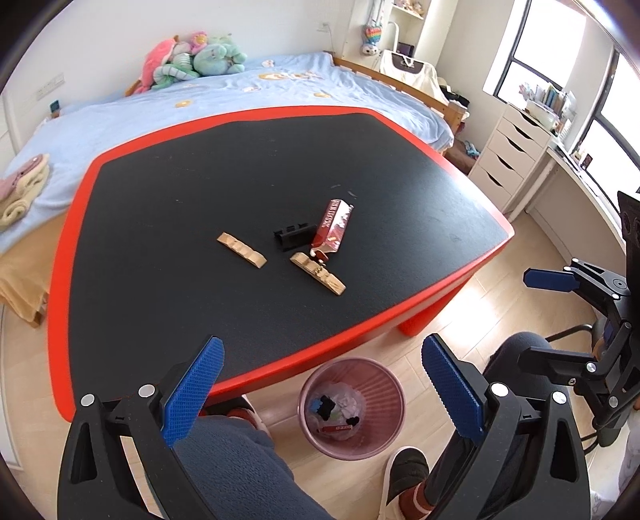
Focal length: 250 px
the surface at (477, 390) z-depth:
65 mm
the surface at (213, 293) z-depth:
208 mm
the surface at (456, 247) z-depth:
295 mm
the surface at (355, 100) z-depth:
805 mm
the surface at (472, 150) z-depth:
1583 mm
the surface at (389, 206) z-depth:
317 mm
